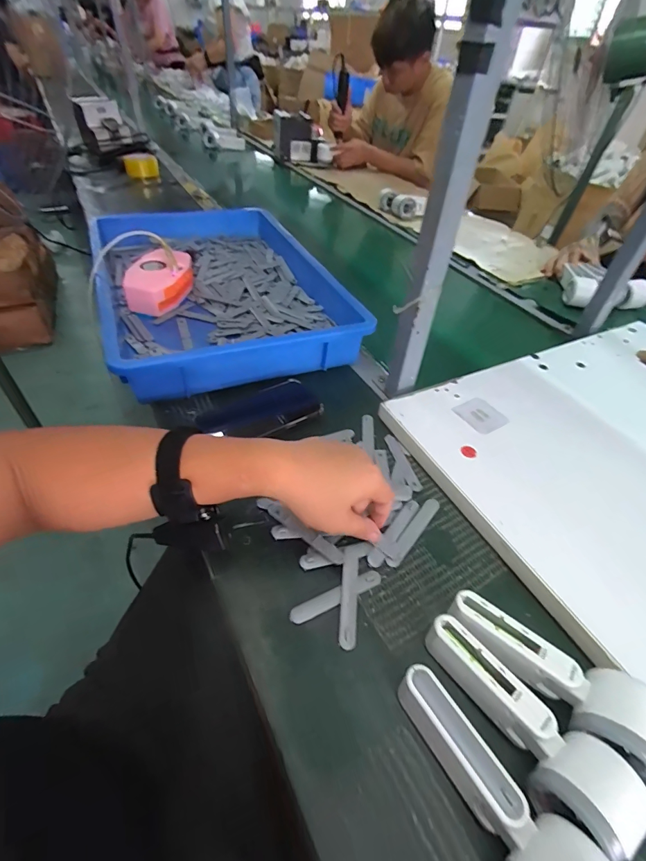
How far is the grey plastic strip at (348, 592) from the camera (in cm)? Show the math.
Endpoints: (352, 547), (346, 651)
Actual size ≈ 10.0 cm
Size in the image = √((352 - 346)² + (651 - 547)²) = 104 px
Focal length ≈ 400 px
Depth = focal length × actual size / size in the image = 400 × 10.0 / 104 = 38.5 cm
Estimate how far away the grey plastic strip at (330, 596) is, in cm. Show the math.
Endpoints: (290, 620), (379, 574)
Actual size ≈ 9.7 cm
Size in the image = √((379 - 290)² + (620 - 574)²) = 100 px
Depth = focal length × actual size / size in the image = 400 × 9.7 / 100 = 38.8 cm
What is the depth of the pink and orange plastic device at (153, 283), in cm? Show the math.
Endpoints: (122, 281), (193, 281)
Actual size ≈ 13.0 cm
Size in the image = 193 - 122 = 71 px
Depth = focal length × actual size / size in the image = 400 × 13.0 / 71 = 73.2 cm
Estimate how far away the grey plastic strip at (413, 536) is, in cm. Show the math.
Endpoints: (436, 500), (388, 565)
Actual size ≈ 8.9 cm
Size in the image = √((436 - 388)² + (565 - 500)²) = 81 px
Depth = focal length × actual size / size in the image = 400 × 8.9 / 81 = 44.0 cm
